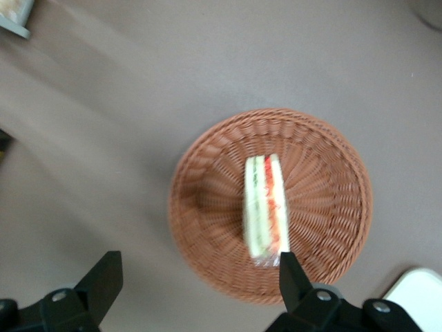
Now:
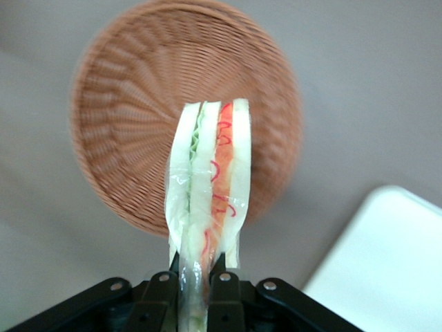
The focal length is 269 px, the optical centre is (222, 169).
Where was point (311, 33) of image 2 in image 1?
[375, 143]
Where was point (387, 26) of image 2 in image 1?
[431, 147]
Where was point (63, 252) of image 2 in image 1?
[121, 300]
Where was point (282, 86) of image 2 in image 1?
[359, 190]
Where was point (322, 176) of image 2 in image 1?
[368, 253]
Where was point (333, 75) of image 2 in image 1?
[387, 177]
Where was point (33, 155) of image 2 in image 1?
[108, 209]
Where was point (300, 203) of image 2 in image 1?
[347, 273]
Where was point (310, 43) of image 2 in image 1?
[373, 150]
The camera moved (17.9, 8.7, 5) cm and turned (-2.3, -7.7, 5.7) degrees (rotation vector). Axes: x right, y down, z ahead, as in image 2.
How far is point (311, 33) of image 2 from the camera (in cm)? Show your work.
Same point in image 1: (375, 143)
Lens distortion: small
With the camera's turn undone = (375, 143) rotated by (2.3, 7.7, -5.7) degrees = (424, 111)
Disparity in x = 424 - 311 = 113 px
Pixels from centre = 424 - 222 = 202 px
Depth = (focal length × move right - pixels from centre × move ahead) / disparity = (269 × 17.9 - 202 × 5) / 113 = (4815.1 - 1010) / 113 = 3805.1 / 113 = 33.7 cm
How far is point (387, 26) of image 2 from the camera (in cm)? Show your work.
Same point in image 1: (431, 147)
Lens distortion: small
With the camera's turn undone = (431, 147) rotated by (2.3, 7.7, -5.7) degrees = (493, 107)
Disparity in x = 493 - 387 = 106 px
Pixels from centre = 493 - 222 = 271 px
Depth = (focal length × move right - pixels from centre × move ahead) / disparity = (269 × 17.9 - 271 × 5) / 106 = (4815.1 - 1355) / 106 = 3460.1 / 106 = 32.6 cm
